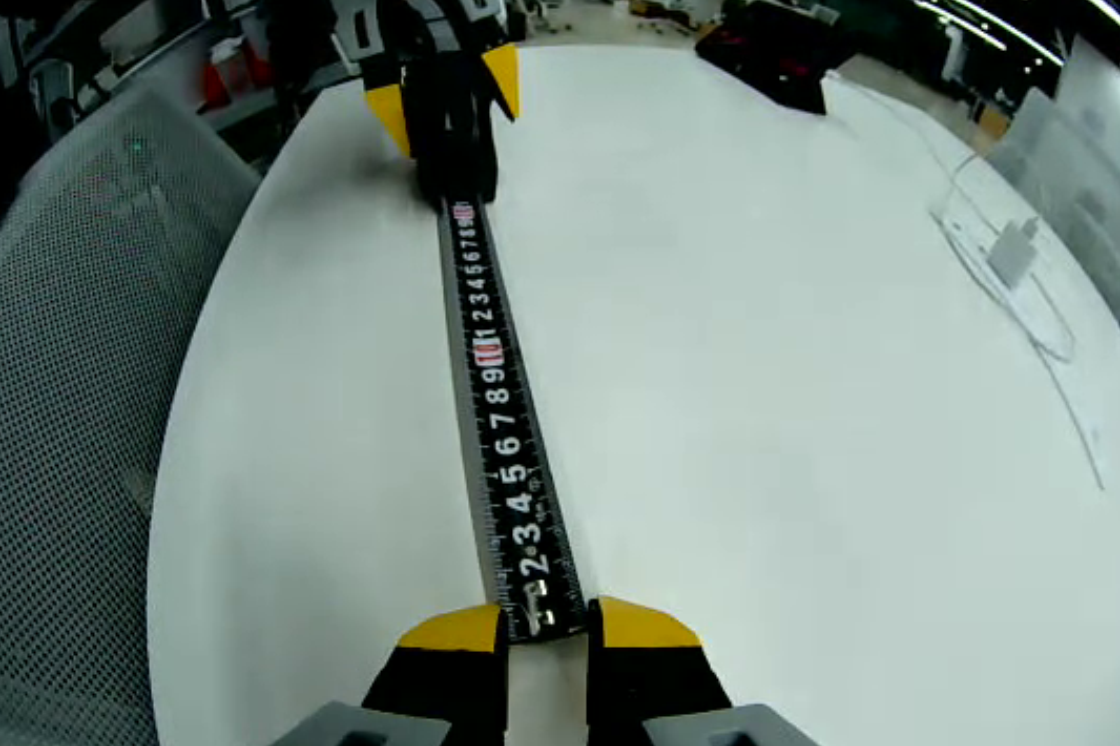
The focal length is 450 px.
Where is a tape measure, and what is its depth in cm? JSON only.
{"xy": [513, 501], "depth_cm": 13.7}
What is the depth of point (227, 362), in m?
0.18
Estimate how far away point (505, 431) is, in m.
0.15
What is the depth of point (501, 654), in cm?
8.2
